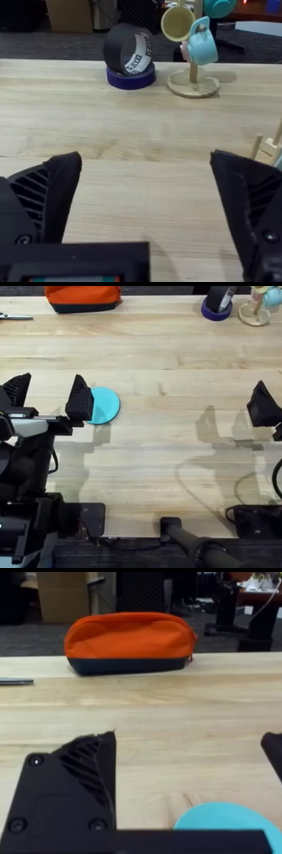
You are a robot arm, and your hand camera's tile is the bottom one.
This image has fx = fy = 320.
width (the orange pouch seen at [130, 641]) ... 107 millimeters.
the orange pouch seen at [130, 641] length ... 244 millimeters.
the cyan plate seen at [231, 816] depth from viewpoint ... 337 millimeters.
